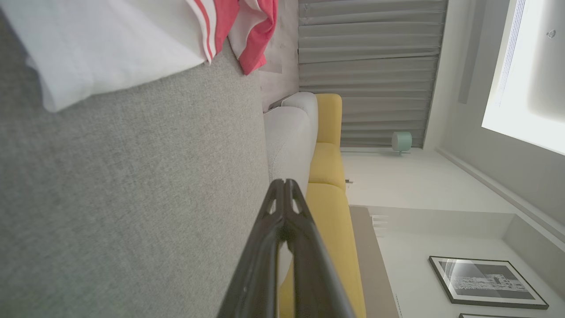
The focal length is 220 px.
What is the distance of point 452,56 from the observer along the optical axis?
9.726 feet

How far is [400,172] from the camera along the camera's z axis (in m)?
2.733

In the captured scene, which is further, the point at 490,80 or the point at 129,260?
the point at 490,80

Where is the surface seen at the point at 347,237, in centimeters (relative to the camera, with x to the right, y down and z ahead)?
(36.6, 38.6, 121.6)

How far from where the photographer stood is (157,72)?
121mm

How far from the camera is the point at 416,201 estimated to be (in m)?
2.072

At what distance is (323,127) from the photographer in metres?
2.873

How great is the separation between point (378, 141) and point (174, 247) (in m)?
3.990

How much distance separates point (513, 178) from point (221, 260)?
10.178 feet

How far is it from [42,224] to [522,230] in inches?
107.85

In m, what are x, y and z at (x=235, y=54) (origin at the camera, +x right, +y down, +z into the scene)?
(-0.053, -0.127, 0.237)

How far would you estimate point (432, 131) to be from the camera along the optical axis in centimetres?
338.7

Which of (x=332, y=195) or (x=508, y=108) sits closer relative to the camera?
(x=332, y=195)

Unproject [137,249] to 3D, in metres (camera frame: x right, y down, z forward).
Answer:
(-0.085, 0.047, 0.124)

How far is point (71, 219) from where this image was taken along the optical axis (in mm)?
91

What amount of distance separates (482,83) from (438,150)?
3.671ft

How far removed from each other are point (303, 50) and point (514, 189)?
125.45 inches

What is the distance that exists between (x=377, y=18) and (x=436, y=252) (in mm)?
3153

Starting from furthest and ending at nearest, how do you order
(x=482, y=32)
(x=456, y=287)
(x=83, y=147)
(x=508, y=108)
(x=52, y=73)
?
1. (x=482, y=32)
2. (x=508, y=108)
3. (x=456, y=287)
4. (x=83, y=147)
5. (x=52, y=73)

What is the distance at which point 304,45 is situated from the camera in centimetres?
334.3

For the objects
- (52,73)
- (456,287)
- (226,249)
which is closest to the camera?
(52,73)

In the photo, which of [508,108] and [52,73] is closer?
[52,73]

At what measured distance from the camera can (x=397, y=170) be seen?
2790mm
